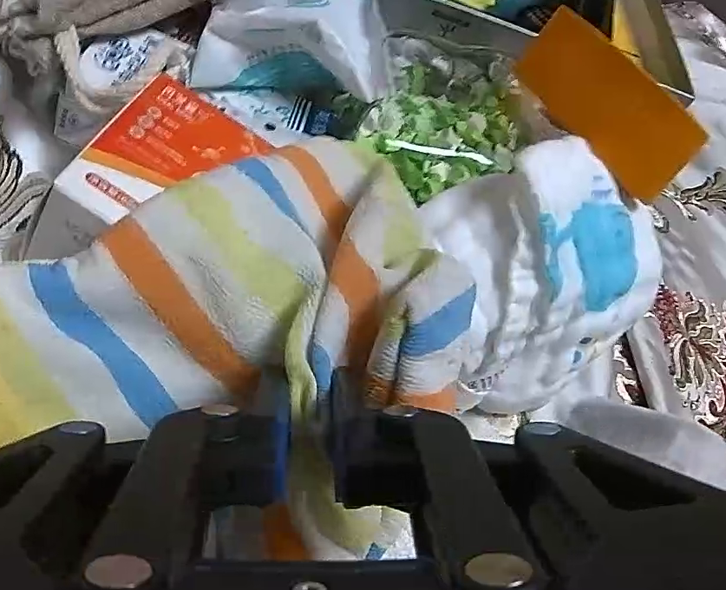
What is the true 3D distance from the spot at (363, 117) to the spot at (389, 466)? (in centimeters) 18.4
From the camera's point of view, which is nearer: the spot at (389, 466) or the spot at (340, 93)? spot at (389, 466)
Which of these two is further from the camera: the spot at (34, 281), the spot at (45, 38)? spot at (45, 38)
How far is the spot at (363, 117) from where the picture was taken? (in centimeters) 25.7
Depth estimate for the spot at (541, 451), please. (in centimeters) 9.1
